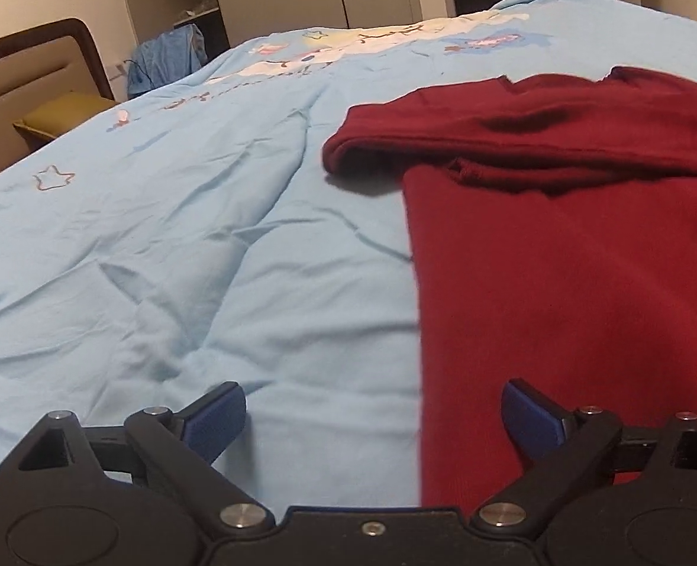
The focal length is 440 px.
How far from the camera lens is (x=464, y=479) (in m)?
0.122

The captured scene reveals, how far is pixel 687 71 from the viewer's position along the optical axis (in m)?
0.445

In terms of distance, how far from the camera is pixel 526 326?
0.527 feet

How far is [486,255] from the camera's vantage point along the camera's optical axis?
199 mm

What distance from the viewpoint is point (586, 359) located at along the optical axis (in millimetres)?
142

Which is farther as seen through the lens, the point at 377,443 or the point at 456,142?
the point at 456,142

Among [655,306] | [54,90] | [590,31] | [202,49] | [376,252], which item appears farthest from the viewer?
[202,49]

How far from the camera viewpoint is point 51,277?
0.285 meters

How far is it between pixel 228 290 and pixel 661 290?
20.9cm

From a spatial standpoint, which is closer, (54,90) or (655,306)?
(655,306)

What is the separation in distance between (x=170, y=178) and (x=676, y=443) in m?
0.452

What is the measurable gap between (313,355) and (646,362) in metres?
0.131

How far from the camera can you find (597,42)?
2.056ft

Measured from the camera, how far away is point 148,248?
11.05 inches

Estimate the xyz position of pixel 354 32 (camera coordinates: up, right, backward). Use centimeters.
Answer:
(92.7, 1.0, -145.5)

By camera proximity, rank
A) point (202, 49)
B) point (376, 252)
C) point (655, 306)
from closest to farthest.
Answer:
point (655, 306)
point (376, 252)
point (202, 49)

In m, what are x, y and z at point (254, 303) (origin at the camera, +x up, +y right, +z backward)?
(-0.010, -0.047, -0.218)

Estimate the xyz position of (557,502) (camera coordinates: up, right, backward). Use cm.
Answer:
(-3.8, 3.5, -6.3)

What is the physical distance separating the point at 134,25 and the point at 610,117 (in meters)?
3.063

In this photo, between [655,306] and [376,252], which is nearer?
[655,306]

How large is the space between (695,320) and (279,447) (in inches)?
6.49

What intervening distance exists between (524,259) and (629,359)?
0.233 feet

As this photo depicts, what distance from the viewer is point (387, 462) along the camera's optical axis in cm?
14.0
